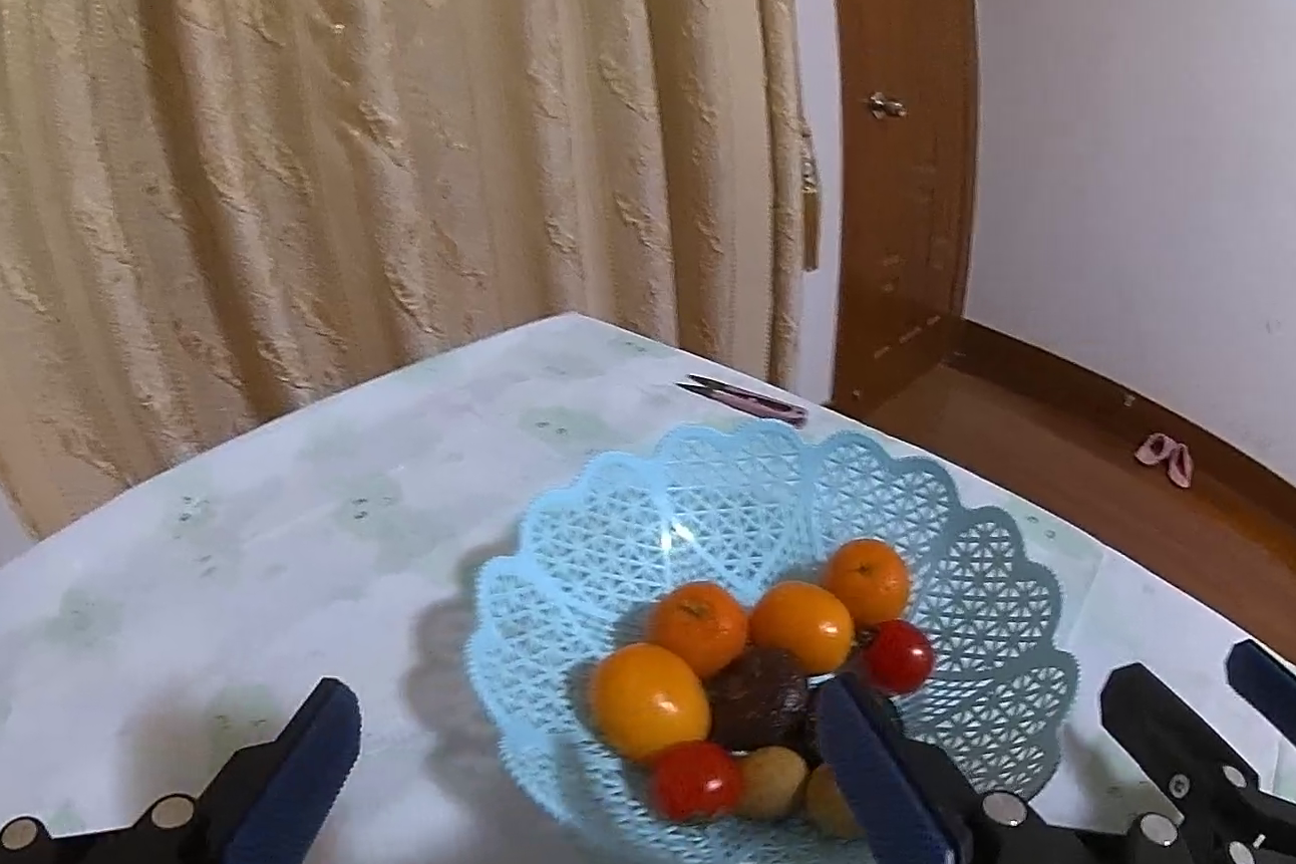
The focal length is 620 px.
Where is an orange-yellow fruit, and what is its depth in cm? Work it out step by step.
Position in the image: (696, 620)
Edges: (663, 598), (740, 653)
Apparent span = √((740 − 663)² + (653 − 598)²) = 95 px
Actual span ≈ 3.5 cm
Depth = focal length × actual span / apparent span = 620 × 3.5 / 95 = 22.8 cm
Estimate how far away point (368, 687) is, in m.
0.250
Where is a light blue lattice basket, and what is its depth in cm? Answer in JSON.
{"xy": [752, 507], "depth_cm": 28.2}
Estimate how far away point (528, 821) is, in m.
0.196
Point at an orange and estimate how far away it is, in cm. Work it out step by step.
Position in the image: (646, 697)
Edges: (594, 718), (699, 680)
Apparent span = √((699 − 594)² + (718 − 680)²) = 112 px
Actual span ≈ 3.7 cm
Depth = focal length × actual span / apparent span = 620 × 3.7 / 112 = 20.5 cm
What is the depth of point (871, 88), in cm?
112.8
